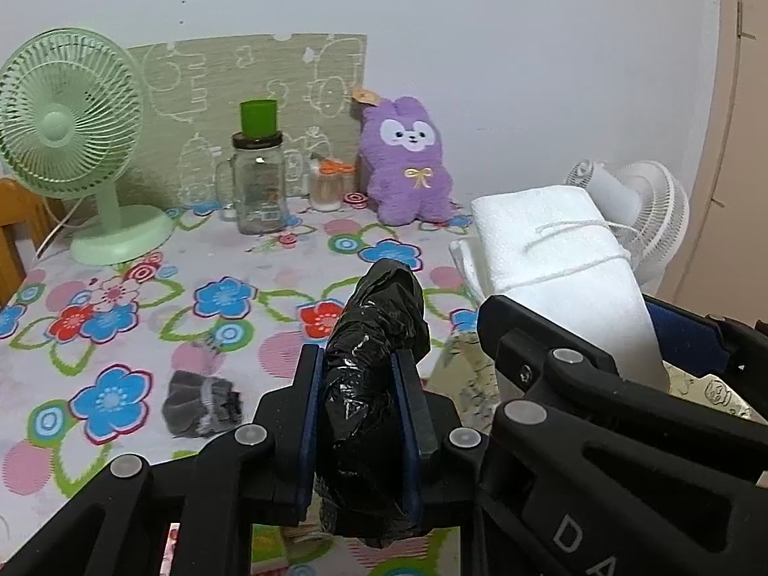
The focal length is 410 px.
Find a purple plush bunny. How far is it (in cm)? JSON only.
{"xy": [408, 161], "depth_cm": 60.5}
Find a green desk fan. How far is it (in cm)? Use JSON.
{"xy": [73, 134], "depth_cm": 37.1}
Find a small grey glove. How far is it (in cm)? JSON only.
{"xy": [203, 403], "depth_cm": 27.1}
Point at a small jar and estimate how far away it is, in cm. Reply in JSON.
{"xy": [330, 184], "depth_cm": 63.8}
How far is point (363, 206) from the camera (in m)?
0.677
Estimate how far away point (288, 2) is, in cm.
55.8
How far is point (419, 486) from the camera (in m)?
0.064
